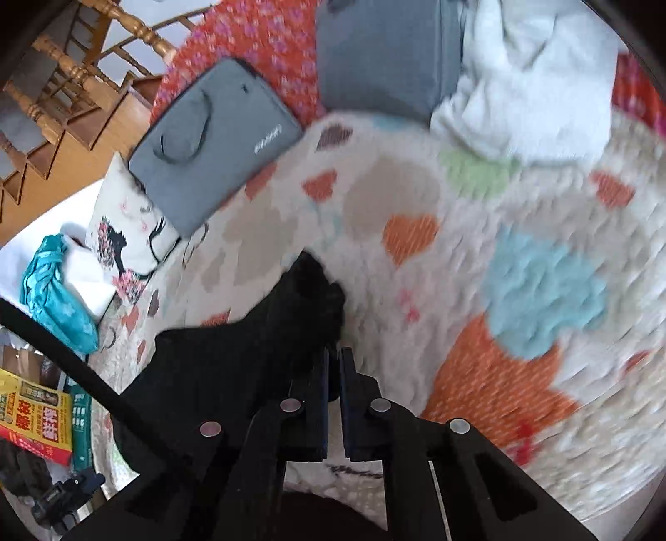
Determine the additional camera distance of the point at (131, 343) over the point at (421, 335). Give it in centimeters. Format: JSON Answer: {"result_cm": 37.0}
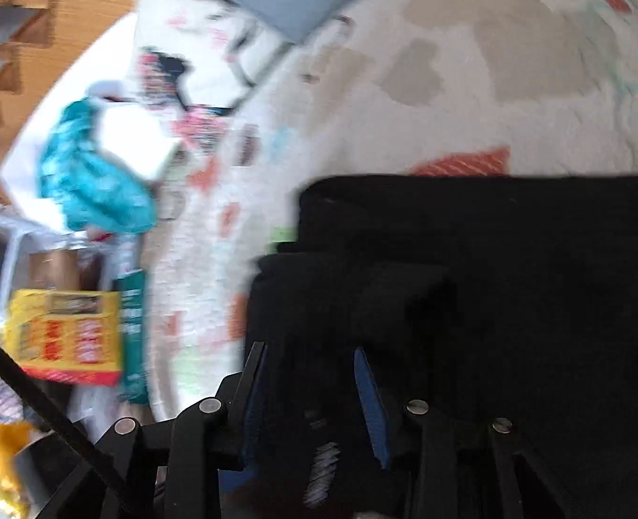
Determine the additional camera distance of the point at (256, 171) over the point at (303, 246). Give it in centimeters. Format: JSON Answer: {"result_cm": 18.7}
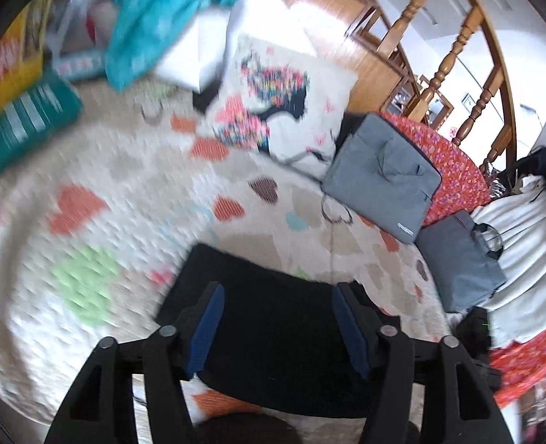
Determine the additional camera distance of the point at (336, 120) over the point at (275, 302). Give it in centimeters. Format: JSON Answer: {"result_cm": 26.3}
